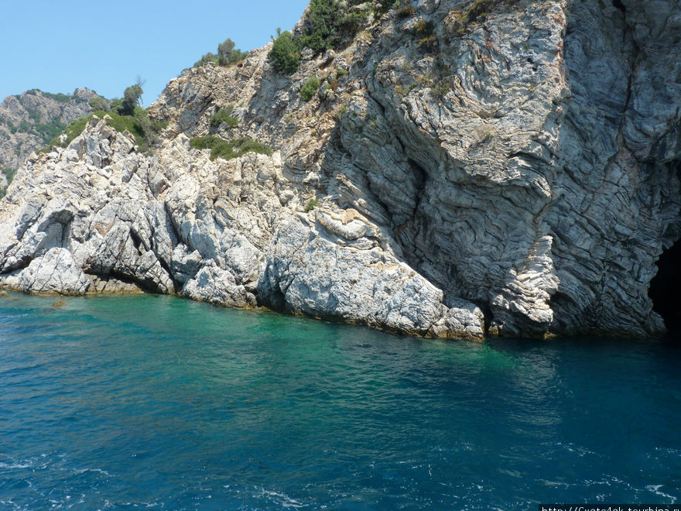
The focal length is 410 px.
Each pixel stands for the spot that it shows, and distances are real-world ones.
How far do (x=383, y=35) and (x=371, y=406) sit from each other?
2677 cm

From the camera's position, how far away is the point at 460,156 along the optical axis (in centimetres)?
2471

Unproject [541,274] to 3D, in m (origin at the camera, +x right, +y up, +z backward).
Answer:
(12.10, -1.14, -24.51)

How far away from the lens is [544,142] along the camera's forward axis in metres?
22.9

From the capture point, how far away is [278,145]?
1542 inches

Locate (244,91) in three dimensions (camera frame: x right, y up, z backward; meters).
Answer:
(-11.05, 18.78, -46.91)

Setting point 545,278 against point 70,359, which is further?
point 545,278

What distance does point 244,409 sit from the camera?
51.0ft

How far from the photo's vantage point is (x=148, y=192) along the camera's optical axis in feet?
132

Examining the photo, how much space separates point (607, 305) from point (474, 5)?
66.4ft

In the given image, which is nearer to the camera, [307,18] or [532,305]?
[532,305]

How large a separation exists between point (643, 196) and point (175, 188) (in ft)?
120

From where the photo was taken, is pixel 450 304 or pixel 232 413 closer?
pixel 232 413

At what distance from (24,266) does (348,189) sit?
29.3 m

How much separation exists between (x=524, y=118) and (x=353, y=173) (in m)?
12.3

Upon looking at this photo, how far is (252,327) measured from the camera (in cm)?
2704

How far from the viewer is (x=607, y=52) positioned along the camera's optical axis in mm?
23522

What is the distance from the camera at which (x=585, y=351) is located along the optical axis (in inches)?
888

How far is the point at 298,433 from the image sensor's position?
1389 cm

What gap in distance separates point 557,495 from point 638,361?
13.6 metres

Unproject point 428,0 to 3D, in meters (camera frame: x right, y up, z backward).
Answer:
(6.07, 17.62, -28.22)

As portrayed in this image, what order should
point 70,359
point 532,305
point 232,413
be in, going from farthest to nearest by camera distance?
point 532,305, point 70,359, point 232,413

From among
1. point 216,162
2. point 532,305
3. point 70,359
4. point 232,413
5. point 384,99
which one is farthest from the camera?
point 216,162
